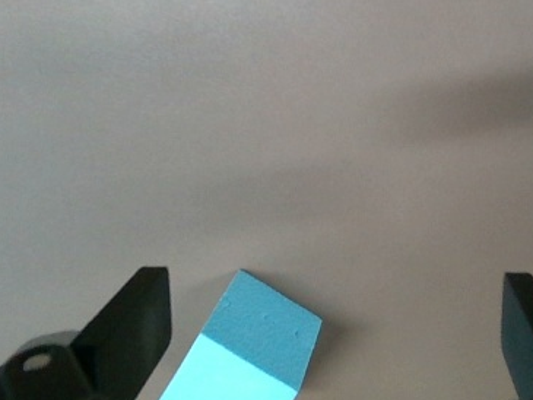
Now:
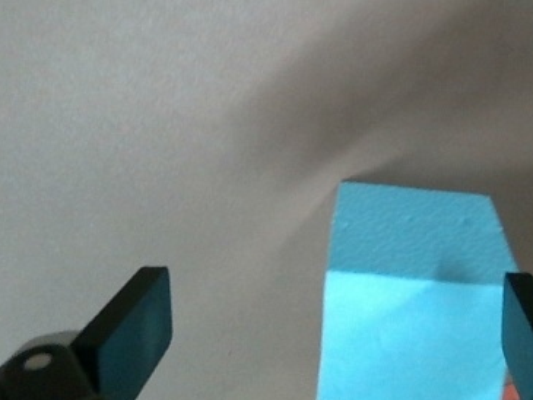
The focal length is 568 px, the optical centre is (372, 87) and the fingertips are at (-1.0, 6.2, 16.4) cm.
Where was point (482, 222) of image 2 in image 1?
[305, 337]
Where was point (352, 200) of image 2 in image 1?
[239, 288]
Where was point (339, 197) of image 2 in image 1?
[233, 282]
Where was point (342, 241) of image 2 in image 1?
[218, 316]
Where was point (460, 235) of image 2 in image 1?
[286, 342]
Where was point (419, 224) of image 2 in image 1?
[268, 323]
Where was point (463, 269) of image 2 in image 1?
[273, 365]
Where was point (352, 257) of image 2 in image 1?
[218, 330]
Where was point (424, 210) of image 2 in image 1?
[277, 314]
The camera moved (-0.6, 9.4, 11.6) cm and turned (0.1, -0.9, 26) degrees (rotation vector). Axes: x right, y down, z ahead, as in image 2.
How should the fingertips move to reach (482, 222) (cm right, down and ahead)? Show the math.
Match in image 1: (305, 337)
Lens distortion: small
Without the rotation = (305, 337) rotated by (-0.1, 0.9, -26) degrees = (430, 340)
Shift in y = 340 - 222 = 118 px
Pixels from centre = 340 - 87 = 253 px
Depth = (focal length * move down - pixels from centre * move ahead) / shift = (568 * 9.4 - 253 * 11.6) / 118 = (5339.2 - 2934.8) / 118 = 2404.4 / 118 = 20.4 cm
Right of the camera = (x - centre x) * depth / focal length = (482 - 372) * 20.4 / 568 = 4.0 cm
Down from the camera = (y - centre y) * depth / focal length = (222 - 87) * 20.4 / 568 = 4.8 cm
Offset = (right, down, depth) - fingertips = (4.0, 4.8, 20.4) - (-1.0, 6.2, 16.4) = (5.0, -1.4, 4.0) cm
Is that point where the fingertips would close? no
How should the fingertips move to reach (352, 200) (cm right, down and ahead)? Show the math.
Match in image 1: (239, 288)
Lens distortion: small
Without the rotation = (239, 288) rotated by (-0.1, 0.9, -26) degrees = (349, 325)
Shift in y = 325 - 200 = 125 px
Pixels from centre = 325 - 87 = 238 px
Depth = (focal length * move down - pixels from centre * move ahead) / shift = (568 * 9.4 - 238 * 11.6) / 125 = (5339.2 - 2760.8) / 125 = 2578.4 / 125 = 20.6 cm
Right of the camera = (x - centre x) * depth / focal length = (352 - 372) * 20.6 / 568 = -0.7 cm
Down from the camera = (y - centre y) * depth / focal length = (200 - 87) * 20.6 / 568 = 4.1 cm
Offset = (right, down, depth) - fingertips = (-0.7, 4.1, 20.6) - (-1.0, 6.2, 16.4) = (0.3, -2.1, 4.2) cm
Is that point where the fingertips would close? no
